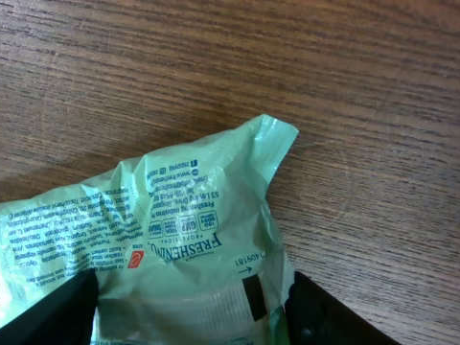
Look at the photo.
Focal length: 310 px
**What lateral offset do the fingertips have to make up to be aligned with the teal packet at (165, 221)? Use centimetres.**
Left: 0.7 cm

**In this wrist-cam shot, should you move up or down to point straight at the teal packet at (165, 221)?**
Up

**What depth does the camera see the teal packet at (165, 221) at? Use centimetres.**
8.4 cm

